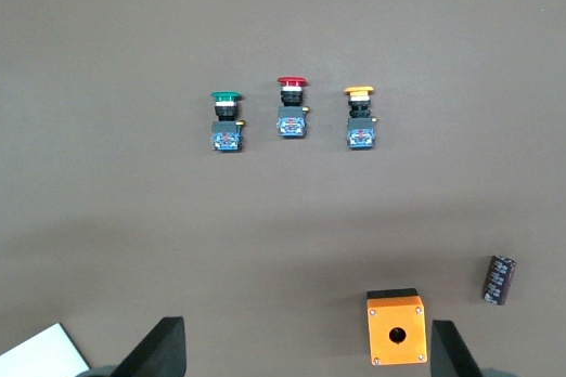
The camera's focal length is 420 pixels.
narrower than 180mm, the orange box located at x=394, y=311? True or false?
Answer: true
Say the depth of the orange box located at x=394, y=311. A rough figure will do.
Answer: 535mm
